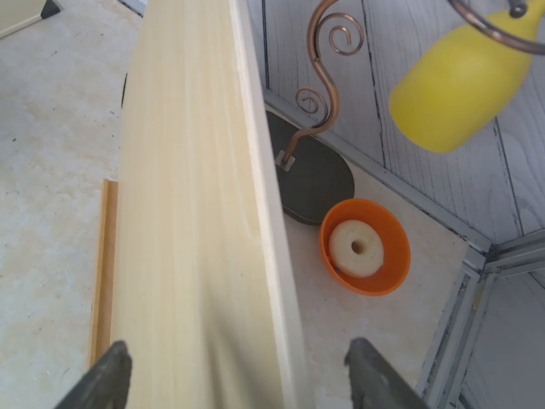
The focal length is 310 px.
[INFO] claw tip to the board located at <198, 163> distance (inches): 3
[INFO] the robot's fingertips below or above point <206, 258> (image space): below
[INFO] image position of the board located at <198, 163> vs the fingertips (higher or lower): higher
